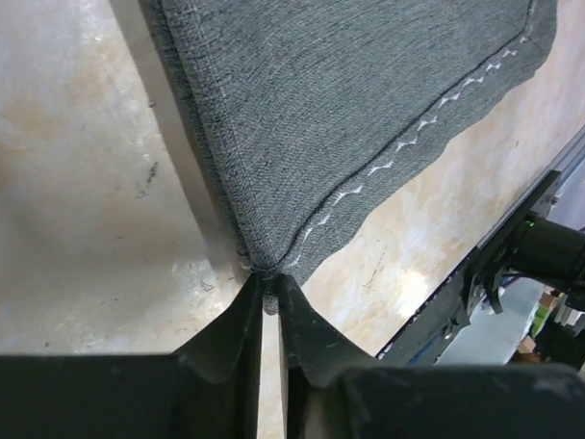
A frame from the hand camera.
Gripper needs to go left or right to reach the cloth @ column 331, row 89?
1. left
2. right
2
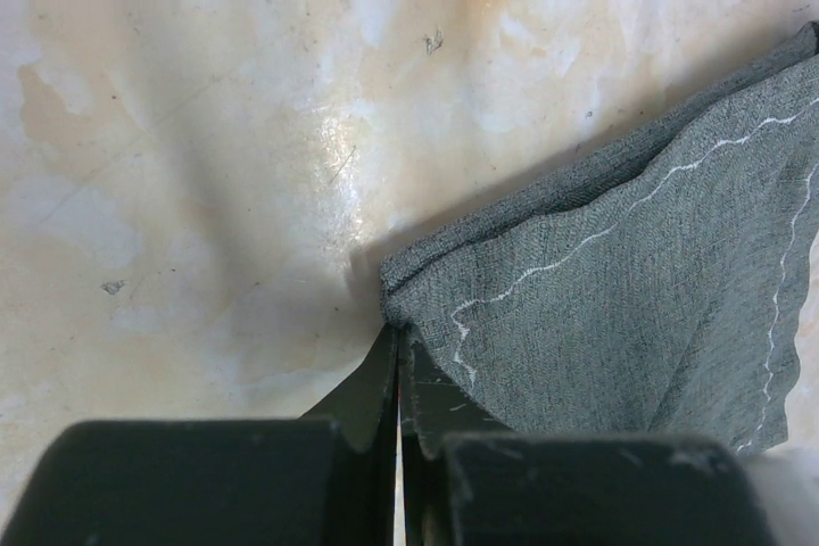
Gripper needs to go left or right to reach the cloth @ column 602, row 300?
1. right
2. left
1
